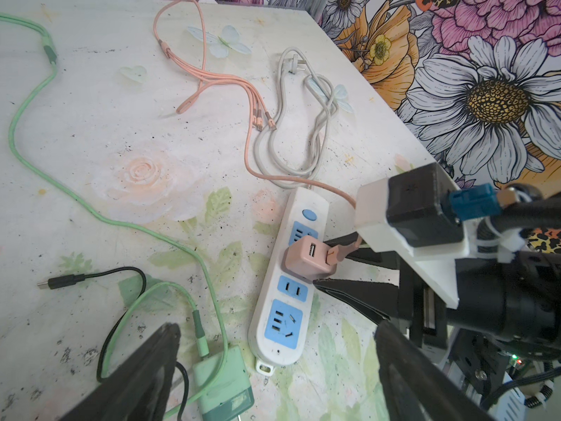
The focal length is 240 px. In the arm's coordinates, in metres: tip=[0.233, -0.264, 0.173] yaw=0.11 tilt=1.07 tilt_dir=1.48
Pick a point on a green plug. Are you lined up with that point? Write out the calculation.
Green plug: pixel (222, 382)
Where the gripper would land if lowered vertically: (217, 353)
Gap right in the image ≈ 0.007 m
Gap up in the image ≈ -0.020 m
Image right, in the arm's axes = (cos(yaw), sin(yaw)) = (cos(0.11), sin(0.11)) = (0.994, 0.110)
Image up, in the arm's axes = (-sin(yaw), cos(yaw)) = (-0.110, 0.994)
Move = gap right × image right + gap up × image up = 0.007 × (0.994, 0.110) + (-0.020) × (-0.110, 0.994) = (0.009, -0.019) m
Goal = tip + move = (0.233, -0.264) + (0.009, -0.019) = (0.242, -0.283) m
Length of the move = √(0.009² + (-0.019)²) = 0.021 m
Lined up (within 0.02 m)? 0.021 ≥ 0.02, so no
